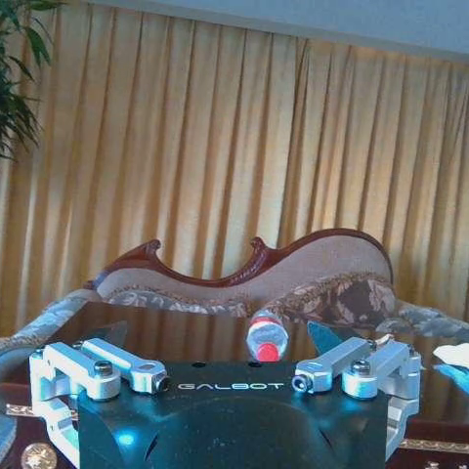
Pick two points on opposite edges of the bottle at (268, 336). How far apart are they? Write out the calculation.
Real span ≈ 7.6 cm
Opposite edges: (246, 336), (288, 336)
Span in the image = 288 − 246 = 42 px
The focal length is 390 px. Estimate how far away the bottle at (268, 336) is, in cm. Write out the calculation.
Distance = focal length × real span ÷ span in the image = 390 × 7.6 ÷ 42 = 70.6 cm
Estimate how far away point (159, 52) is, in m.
2.557
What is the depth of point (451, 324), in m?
1.438
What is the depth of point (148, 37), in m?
2.546
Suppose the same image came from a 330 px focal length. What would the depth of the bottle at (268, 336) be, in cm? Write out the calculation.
Distance = focal length × real span ÷ span in the image = 330 × 7.6 ÷ 42 = 59.7 cm
